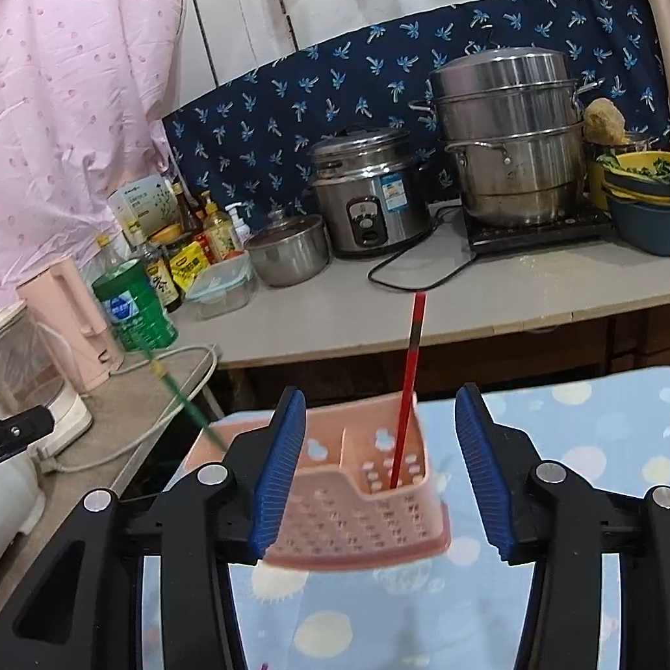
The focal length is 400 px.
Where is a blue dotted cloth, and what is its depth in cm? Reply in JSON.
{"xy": [440, 622], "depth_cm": 23.9}
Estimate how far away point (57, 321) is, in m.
0.542
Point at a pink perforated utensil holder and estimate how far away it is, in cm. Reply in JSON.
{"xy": [343, 516], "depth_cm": 27.0}
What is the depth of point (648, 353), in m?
0.650
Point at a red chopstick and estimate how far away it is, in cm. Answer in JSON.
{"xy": [401, 434], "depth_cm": 29.3}
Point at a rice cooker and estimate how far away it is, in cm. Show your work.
Location: (364, 173)
Edges: (358, 131), (382, 253)
Size in the image = √((382 - 358)² + (253 - 131)²) = 124 px
Actual size ≈ 26.4 cm
Distance from the camera = focal length × actual size / size in the image = 400 × 26.4 / 124 = 85.2 cm
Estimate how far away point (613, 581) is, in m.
0.218
